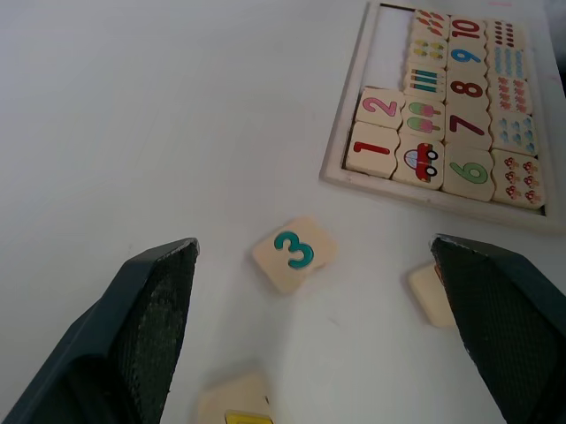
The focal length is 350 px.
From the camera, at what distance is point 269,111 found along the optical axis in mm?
223

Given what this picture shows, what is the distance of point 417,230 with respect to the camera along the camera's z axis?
0.599 ft

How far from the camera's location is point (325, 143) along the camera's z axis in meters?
0.210

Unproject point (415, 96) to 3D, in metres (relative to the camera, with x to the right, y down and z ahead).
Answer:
(0.086, -0.077, 0.227)

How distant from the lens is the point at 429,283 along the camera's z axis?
16.4cm

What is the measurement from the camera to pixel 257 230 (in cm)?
17.9

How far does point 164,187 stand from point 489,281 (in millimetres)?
162

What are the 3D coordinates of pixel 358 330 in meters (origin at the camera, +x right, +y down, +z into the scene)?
(0.033, 0.052, 0.155)

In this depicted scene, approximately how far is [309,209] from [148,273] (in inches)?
4.85

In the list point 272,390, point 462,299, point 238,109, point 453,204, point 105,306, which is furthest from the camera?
point 238,109

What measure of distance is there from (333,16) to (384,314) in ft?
0.786

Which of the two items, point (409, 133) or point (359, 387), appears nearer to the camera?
point (359, 387)

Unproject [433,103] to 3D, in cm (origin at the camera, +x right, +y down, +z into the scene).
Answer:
(9.7, -7.2, 22.5)

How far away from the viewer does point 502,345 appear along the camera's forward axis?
0.233ft

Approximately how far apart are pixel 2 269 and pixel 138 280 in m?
0.142

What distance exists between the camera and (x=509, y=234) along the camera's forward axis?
0.600 feet

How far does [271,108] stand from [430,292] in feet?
0.472

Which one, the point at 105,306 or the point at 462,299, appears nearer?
the point at 105,306

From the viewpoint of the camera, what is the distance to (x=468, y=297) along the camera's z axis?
84mm

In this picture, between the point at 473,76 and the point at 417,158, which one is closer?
the point at 417,158

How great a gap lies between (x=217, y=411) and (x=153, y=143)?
14.8 centimetres

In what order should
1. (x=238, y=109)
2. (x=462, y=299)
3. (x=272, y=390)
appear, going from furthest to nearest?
(x=238, y=109) → (x=272, y=390) → (x=462, y=299)

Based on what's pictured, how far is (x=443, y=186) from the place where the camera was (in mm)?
192
